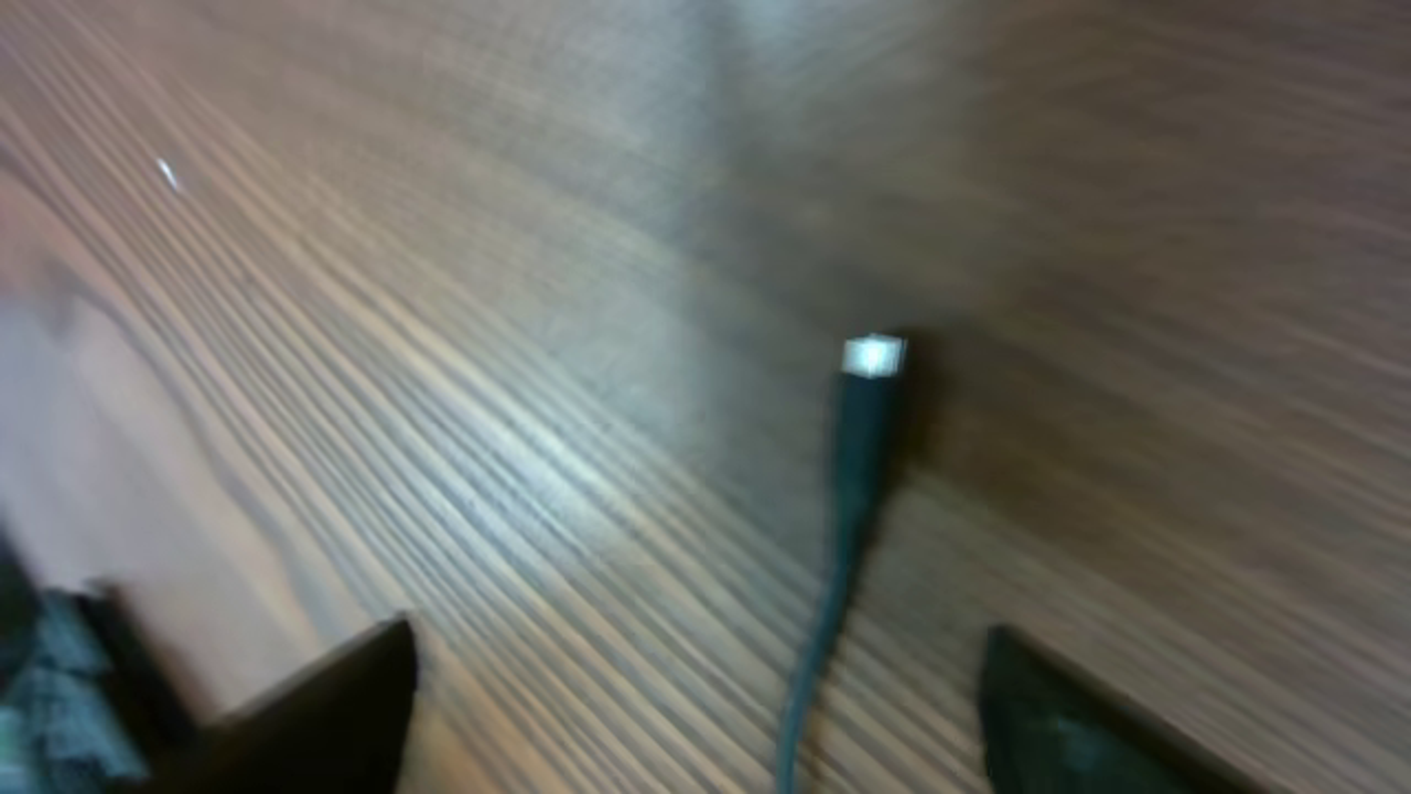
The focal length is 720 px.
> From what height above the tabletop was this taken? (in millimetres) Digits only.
128
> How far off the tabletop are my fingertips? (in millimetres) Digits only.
50
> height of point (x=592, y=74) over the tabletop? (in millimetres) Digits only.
0
